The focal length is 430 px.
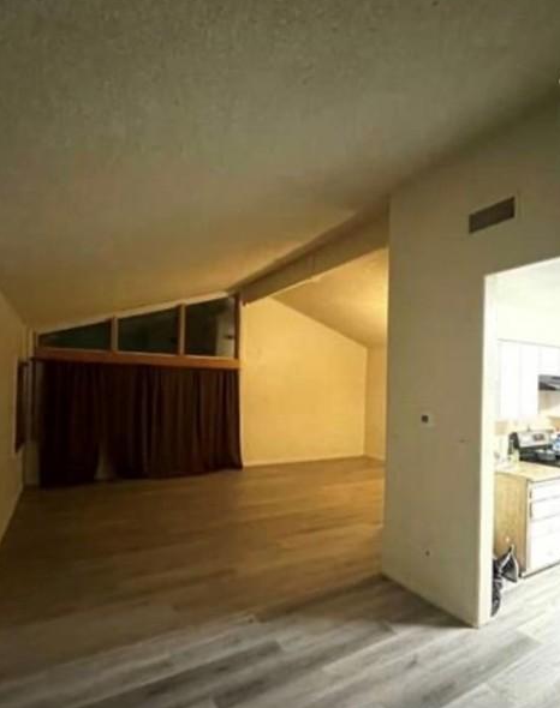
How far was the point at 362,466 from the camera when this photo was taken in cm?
773

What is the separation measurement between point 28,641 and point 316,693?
1.73 metres

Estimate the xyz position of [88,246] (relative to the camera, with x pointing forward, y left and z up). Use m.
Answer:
(3.01, 1.30, 0.73)

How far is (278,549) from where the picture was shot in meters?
3.92

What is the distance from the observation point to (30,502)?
550 centimetres

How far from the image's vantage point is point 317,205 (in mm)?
3226

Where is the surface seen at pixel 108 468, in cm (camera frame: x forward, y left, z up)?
(682, 265, -179)

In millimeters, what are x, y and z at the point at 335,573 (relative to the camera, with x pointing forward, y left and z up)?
(3394, -455, -1760)

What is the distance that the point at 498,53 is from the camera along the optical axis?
65.2 inches

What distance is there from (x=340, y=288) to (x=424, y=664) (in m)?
4.84

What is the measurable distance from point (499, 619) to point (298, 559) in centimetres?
160

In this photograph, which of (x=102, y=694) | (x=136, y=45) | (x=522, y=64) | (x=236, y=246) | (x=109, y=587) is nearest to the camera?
(x=136, y=45)

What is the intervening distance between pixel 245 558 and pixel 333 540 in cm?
89

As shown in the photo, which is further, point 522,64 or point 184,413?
point 184,413

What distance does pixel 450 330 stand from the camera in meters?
2.85

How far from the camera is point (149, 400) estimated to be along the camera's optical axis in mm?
6948

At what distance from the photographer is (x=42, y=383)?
21.0 ft

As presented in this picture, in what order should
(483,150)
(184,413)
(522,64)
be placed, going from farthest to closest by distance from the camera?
(184,413), (483,150), (522,64)

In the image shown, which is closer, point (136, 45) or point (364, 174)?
point (136, 45)

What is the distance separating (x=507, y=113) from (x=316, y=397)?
6.62 m

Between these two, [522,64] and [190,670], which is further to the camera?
[190,670]

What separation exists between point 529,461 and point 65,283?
183 inches

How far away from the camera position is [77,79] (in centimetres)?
129
